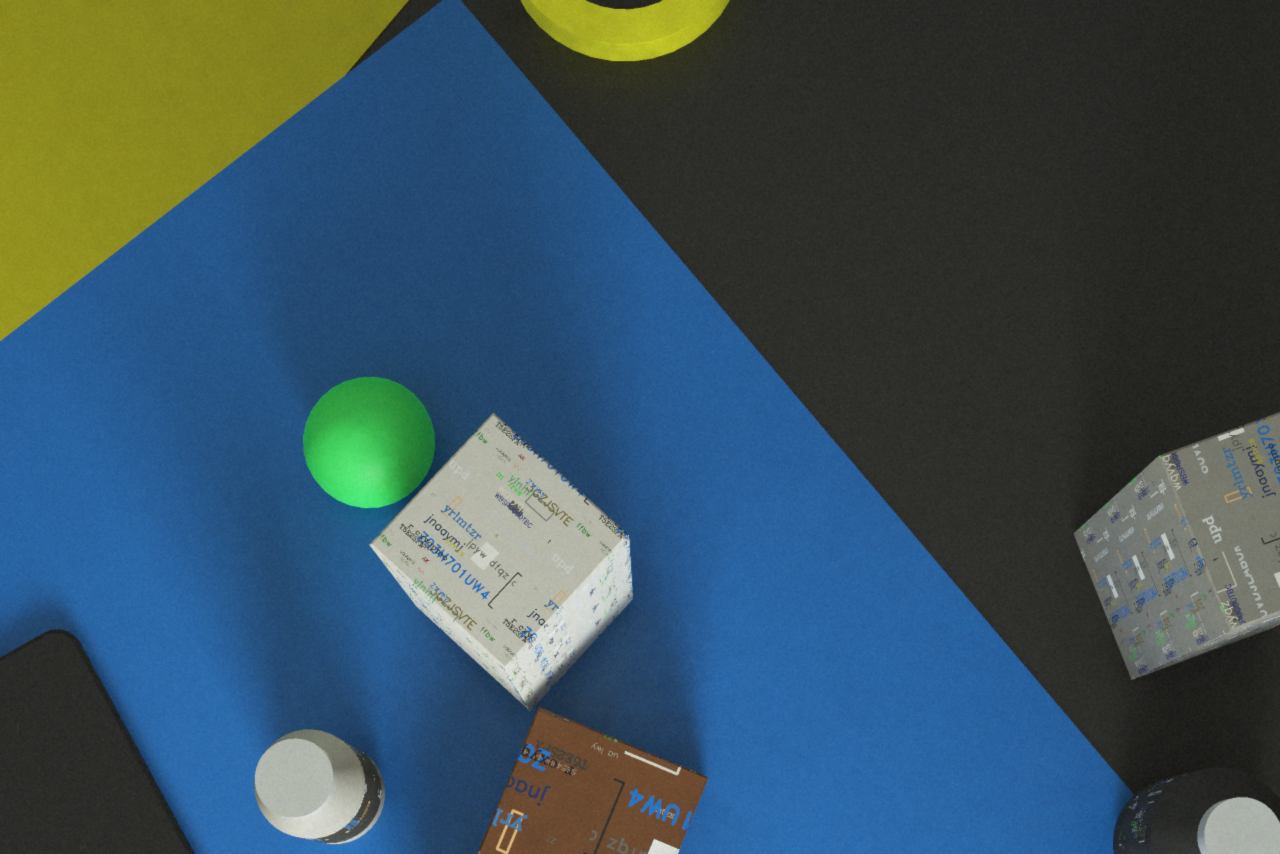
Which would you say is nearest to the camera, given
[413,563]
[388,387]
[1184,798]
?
[413,563]

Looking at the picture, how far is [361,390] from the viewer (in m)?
1.089

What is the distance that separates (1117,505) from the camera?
1.027 m

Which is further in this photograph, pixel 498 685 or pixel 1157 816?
pixel 498 685

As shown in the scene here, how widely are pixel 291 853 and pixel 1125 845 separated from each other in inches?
13.97

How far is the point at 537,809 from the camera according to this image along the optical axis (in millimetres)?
1049

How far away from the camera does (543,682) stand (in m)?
1.070

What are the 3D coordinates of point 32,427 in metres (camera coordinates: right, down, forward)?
(-0.270, 0.000, 1.138)

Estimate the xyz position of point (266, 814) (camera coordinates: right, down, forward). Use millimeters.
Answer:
(-148, 153, 1011)

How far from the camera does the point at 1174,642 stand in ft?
3.323

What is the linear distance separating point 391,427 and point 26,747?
0.212 metres

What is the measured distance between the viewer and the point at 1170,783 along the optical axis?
1.034 m

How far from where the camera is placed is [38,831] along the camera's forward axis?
1096 millimetres

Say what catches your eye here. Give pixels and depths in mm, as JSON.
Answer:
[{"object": "ball", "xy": [369, 442], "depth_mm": 1079}, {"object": "bottle", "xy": [318, 787], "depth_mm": 978}]

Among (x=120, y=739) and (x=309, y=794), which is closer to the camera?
(x=309, y=794)

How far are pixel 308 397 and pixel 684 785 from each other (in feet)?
0.812

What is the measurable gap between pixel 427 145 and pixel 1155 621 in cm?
39.0

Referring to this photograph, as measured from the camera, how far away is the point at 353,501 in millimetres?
1096
